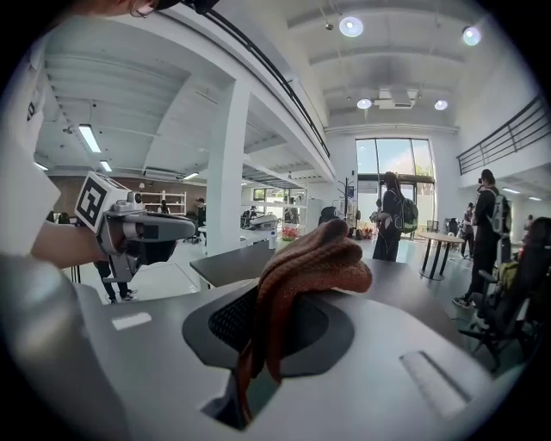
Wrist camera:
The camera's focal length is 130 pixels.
**Question:** I'd like the distance from the camera to pixel (224, 214).
**Answer:** ~1.06 m

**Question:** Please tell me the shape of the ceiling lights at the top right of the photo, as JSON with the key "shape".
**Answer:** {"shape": "round"}

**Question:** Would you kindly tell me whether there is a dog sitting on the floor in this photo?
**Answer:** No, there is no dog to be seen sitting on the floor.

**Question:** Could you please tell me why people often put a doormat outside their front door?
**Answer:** People use a doormat so that they can wipe dirt and water off their shoes before going inside.

**Question:** the cloth seen at (312, 259) further from lens than pixel (374, 116)
Reply YES or NO.
**Answer:** NO

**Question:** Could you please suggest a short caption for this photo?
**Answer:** Folded brown cloth in a bright workspace

